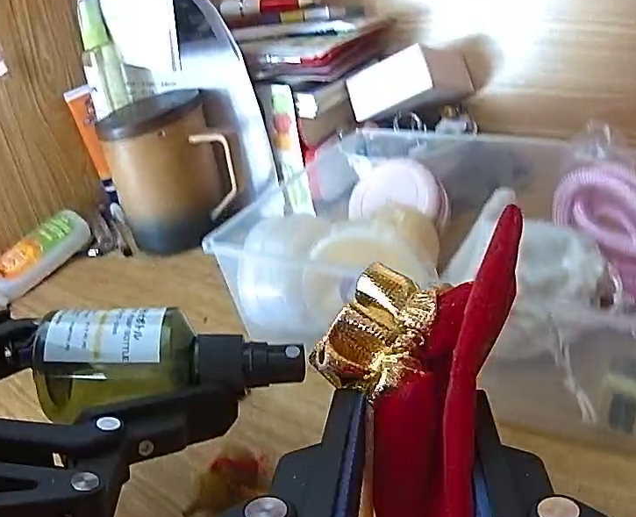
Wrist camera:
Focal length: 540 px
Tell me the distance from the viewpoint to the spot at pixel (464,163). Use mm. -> Roughly 337 mm.
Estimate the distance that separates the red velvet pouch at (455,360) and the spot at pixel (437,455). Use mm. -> Roughly 23 mm.
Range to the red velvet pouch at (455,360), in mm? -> Roughly 97 mm.
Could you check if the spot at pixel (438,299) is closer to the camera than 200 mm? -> Yes.
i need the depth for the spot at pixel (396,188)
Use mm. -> Roughly 329 mm.
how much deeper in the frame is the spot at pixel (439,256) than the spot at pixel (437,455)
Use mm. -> Roughly 211 mm.
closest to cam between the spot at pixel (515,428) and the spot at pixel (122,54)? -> The spot at pixel (515,428).
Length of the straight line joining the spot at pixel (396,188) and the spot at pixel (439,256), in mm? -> Roughly 51 mm.
